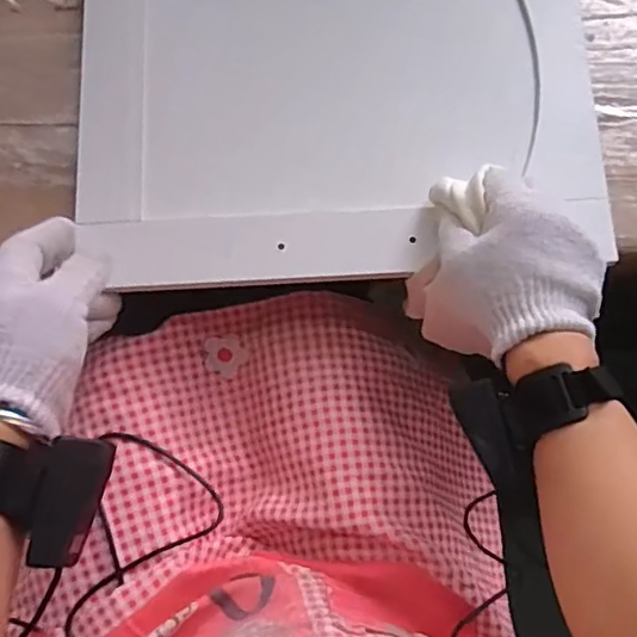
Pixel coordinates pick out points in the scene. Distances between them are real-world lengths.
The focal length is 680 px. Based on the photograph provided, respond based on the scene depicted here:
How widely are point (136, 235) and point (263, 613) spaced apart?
10.93 inches

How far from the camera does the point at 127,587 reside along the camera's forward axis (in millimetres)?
473

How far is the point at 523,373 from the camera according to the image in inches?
15.70

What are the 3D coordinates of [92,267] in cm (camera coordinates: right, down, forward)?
(-14.3, -3.2, 45.1)

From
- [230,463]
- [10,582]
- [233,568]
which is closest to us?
[10,582]

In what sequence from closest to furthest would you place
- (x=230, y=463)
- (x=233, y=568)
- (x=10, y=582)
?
(x=10, y=582) < (x=233, y=568) < (x=230, y=463)

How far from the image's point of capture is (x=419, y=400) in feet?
1.842

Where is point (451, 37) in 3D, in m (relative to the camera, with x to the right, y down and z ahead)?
(0.110, -0.230, 0.548)

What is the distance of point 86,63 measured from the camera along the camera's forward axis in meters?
0.541

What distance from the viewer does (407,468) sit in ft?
1.699

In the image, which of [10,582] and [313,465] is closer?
[10,582]

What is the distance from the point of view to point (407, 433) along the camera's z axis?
53.7 cm

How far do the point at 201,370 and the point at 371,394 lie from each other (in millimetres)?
139

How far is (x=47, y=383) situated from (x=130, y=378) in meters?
0.126

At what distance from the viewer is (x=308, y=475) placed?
510mm

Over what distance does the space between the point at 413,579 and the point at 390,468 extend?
0.264 feet

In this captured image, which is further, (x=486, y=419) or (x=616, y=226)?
(x=616, y=226)

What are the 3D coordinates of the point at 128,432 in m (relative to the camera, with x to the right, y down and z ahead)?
(-0.138, 0.084, 0.514)

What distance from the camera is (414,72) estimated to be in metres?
0.552

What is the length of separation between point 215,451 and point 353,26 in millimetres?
366

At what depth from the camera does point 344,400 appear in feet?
1.709

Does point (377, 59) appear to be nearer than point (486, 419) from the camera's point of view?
No

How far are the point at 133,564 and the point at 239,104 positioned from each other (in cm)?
35.5
